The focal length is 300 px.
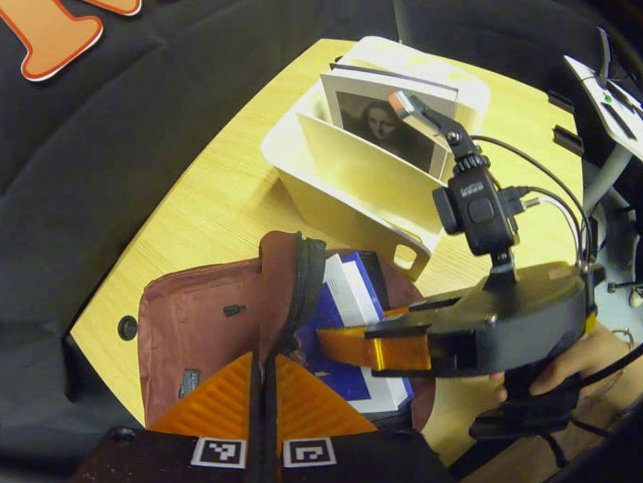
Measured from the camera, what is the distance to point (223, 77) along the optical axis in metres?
0.46

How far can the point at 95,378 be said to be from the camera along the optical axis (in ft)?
1.34

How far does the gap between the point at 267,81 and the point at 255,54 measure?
0.412ft

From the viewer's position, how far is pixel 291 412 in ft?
0.30

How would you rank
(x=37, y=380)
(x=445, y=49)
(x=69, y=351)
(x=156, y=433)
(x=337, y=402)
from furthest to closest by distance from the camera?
(x=445, y=49) → (x=69, y=351) → (x=37, y=380) → (x=337, y=402) → (x=156, y=433)

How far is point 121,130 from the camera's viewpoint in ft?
1.03

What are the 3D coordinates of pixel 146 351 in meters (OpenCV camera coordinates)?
(-0.241, 0.183, 0.340)

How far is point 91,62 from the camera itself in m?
0.20

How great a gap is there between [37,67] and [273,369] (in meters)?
0.37

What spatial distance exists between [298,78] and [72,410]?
1.00 metres

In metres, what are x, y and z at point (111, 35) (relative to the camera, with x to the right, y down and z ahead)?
(-0.217, -0.276, 0.190)

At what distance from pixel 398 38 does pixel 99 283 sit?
132.5 cm

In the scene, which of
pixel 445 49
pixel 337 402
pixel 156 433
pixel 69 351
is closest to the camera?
pixel 156 433

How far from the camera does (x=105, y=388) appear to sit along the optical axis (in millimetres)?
407

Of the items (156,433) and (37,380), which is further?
(37,380)

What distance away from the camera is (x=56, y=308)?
35.6cm

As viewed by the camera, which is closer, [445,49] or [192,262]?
[192,262]

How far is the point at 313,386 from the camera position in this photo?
0.11 m

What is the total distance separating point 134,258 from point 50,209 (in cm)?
23.6

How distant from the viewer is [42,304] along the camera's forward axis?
1.051 ft

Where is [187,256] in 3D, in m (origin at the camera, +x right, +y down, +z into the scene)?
(-0.232, 0.030, 0.475)

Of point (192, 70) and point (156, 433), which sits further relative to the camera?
point (192, 70)

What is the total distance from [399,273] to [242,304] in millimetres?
212
